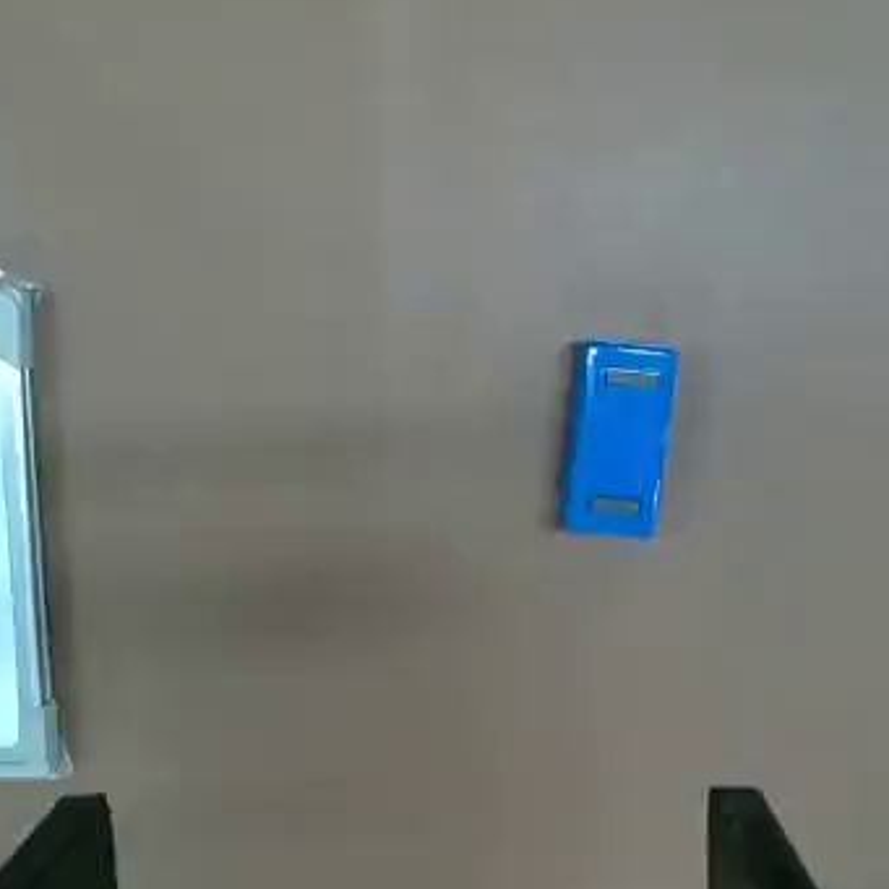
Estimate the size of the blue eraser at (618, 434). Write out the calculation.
Actual span ~ 10.5 cm
Opposite edges: (610, 532), (626, 345)
Apparent span = sqrt((626 - 610)**2 + (532 - 345)**2) = 188 px
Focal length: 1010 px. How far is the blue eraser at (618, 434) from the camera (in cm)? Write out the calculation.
Distance = focal length * actual span / apparent span = 1010 * 10.5 / 188 = 56.4 cm
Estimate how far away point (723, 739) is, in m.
0.62
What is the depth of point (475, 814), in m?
0.63
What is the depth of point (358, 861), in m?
0.63
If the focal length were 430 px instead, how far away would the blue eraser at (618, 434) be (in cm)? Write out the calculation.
Distance = focal length * actual span / apparent span = 430 * 10.5 / 188 = 24.0 cm
